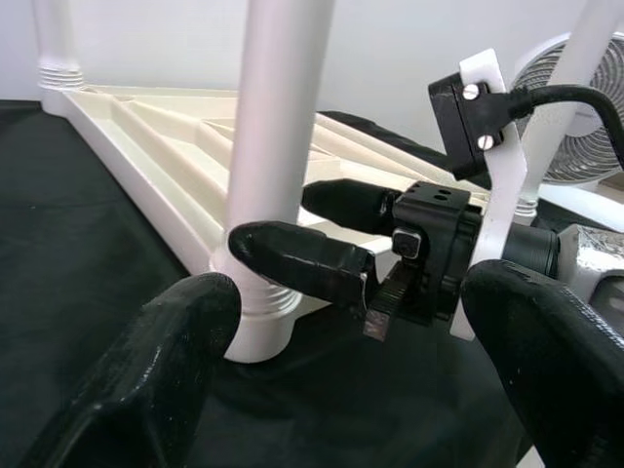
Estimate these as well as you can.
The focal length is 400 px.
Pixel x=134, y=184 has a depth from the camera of 29.6 cm.
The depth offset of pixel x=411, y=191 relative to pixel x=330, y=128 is -32.2 cm.
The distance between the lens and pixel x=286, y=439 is 16.8 cm.
